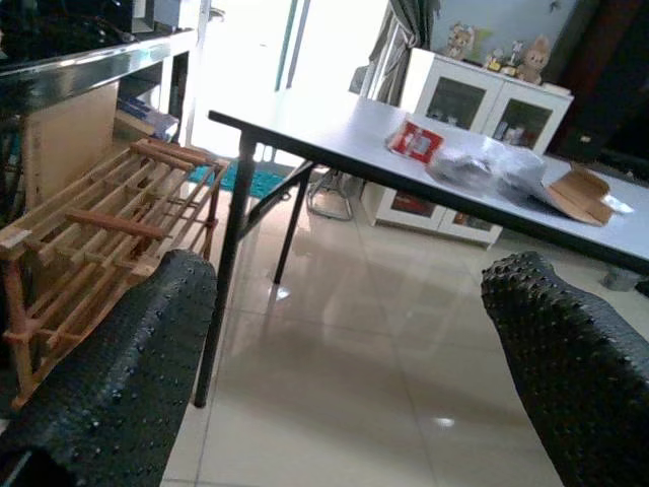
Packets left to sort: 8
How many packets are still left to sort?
8 packets

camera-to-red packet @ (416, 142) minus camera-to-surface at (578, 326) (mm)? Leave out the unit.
586

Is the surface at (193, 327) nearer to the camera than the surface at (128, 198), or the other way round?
surface at (193, 327)

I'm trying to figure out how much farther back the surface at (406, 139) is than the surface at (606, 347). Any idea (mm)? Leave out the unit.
596

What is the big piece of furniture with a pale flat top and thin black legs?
It's a table.

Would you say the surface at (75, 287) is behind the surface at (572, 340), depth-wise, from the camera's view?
Yes.

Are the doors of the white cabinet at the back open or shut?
They look shut.

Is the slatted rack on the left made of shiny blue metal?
No, the slatted rack on the left looks like it's made of brown wood.

